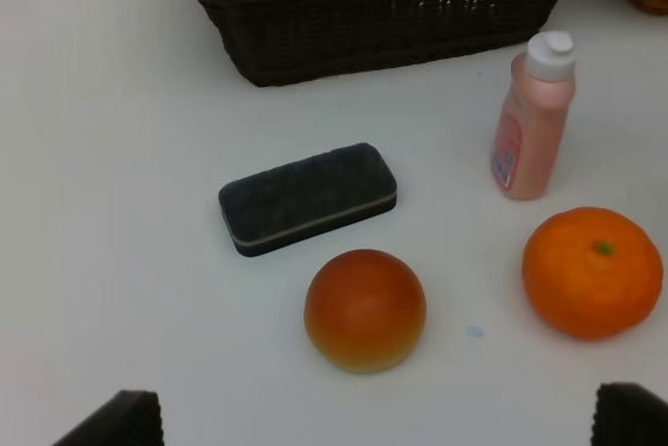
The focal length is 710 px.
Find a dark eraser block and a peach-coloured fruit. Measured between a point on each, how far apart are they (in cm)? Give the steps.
Dark eraser block: pixel (307, 198), depth ≈ 41.9 cm
Peach-coloured fruit: pixel (366, 309), depth ≈ 33.8 cm
Offset across the image ≈ 6.6 cm
Depth offset = 41.9 - 33.8 = 8.1 cm
Straight-line distance = sqrt(offset across the image^2 + depth offset^2) = sqrt(6.6^2 + 8.1^2) = 10.4 cm
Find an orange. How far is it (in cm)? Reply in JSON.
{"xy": [592, 270], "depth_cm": 35.1}
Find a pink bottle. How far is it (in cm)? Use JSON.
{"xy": [534, 128], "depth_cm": 38.7}
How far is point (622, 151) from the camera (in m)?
0.47
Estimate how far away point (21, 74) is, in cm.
51.3
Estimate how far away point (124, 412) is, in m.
0.11
